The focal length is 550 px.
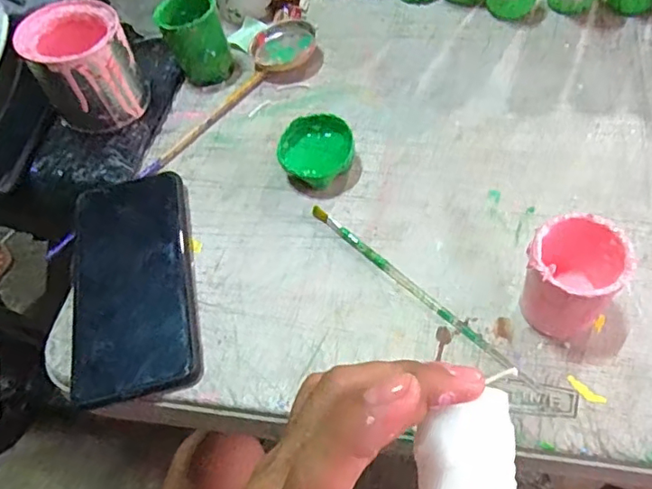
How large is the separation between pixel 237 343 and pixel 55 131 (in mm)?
237

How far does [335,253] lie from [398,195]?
0.065m

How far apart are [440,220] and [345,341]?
10.9 cm

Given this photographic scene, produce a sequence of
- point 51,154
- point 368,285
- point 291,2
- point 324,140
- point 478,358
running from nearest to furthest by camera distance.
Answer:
point 478,358 < point 368,285 < point 324,140 < point 51,154 < point 291,2

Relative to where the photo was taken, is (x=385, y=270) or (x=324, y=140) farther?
(x=324, y=140)

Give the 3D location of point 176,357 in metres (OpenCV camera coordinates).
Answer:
(-0.090, 0.068, 0.342)

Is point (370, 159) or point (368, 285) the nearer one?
point (368, 285)

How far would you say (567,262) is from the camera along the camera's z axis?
31.2 centimetres

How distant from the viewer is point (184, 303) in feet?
1.183

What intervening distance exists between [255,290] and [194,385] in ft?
0.232

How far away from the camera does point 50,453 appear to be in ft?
3.640

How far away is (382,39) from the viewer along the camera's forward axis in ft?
1.616

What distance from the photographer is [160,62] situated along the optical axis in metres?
0.495

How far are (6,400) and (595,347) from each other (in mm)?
1156

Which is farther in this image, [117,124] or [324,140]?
[117,124]

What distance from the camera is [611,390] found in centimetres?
30.2

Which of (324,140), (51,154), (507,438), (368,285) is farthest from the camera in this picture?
(51,154)

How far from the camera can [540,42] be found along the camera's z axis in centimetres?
46.5

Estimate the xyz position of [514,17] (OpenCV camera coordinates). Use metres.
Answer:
(0.169, -0.204, 0.485)

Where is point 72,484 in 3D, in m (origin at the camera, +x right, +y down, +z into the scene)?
(-0.467, 0.445, 1.062)

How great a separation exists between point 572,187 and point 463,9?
0.731ft

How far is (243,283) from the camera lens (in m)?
0.376

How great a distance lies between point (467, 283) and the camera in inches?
13.77
